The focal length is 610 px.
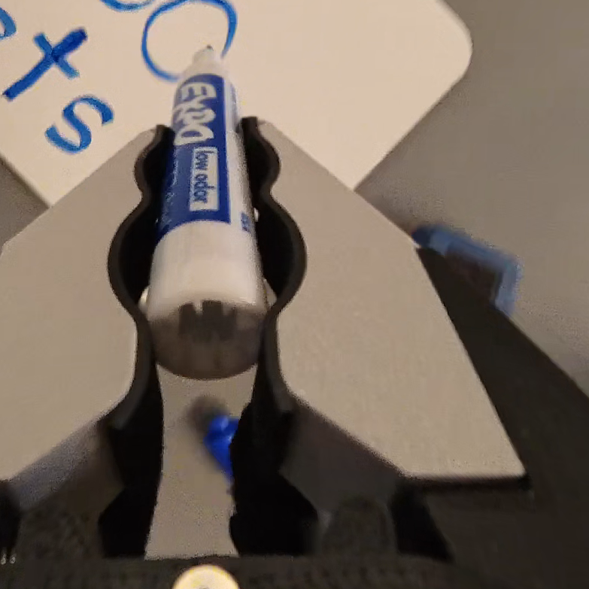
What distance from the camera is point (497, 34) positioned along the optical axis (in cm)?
34.1

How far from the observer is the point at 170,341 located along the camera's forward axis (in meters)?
0.087

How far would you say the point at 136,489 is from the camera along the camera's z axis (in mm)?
283

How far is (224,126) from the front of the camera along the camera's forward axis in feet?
0.397

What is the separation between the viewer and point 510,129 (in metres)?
0.344
